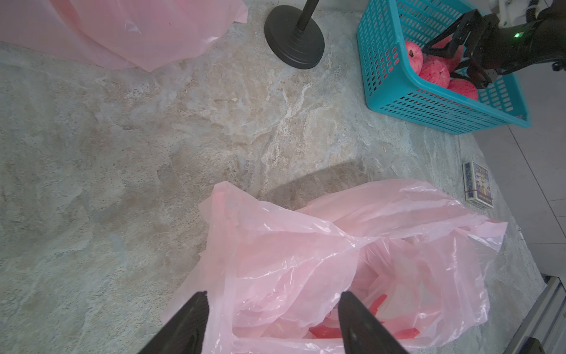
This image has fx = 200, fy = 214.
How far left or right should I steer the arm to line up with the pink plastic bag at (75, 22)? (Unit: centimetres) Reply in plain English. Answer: The off-center distance of the pink plastic bag at (75, 22) from the gripper centerline is 18.4cm left.
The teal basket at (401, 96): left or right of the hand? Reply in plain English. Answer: Compared with the jaws, the teal basket at (401, 96) is off to the right.
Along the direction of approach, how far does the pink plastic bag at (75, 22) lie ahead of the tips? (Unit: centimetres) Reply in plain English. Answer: For the fingertips to be even with the pink plastic bag at (75, 22), the arm must advance 16.3cm.
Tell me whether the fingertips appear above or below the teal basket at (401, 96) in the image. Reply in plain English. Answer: The fingertips appear below the teal basket at (401, 96) in the image.
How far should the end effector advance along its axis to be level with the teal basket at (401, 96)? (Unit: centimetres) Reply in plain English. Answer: For the fingertips to be even with the teal basket at (401, 96), the arm must advance 28.9cm.
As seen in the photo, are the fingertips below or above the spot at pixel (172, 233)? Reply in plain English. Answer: In the photo, the fingertips are below the spot at pixel (172, 233).
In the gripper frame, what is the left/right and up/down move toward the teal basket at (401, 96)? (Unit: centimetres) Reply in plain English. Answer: Aligning the claw with the teal basket at (401, 96) in the tool frame takes 20.8cm right and 6.1cm up.
